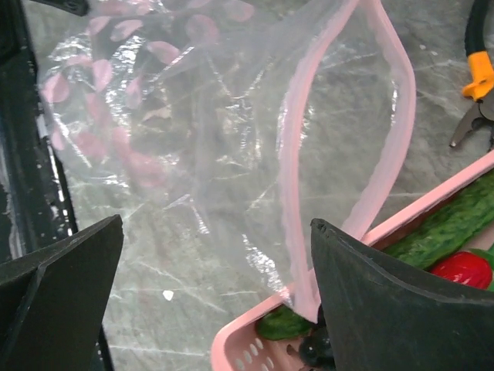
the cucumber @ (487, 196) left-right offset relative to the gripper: 17.9 centimetres right
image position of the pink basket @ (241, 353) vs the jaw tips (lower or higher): lower
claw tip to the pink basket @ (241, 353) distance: 11.1 centimetres
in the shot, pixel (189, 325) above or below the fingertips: below
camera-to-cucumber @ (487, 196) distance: 22.1 centimetres
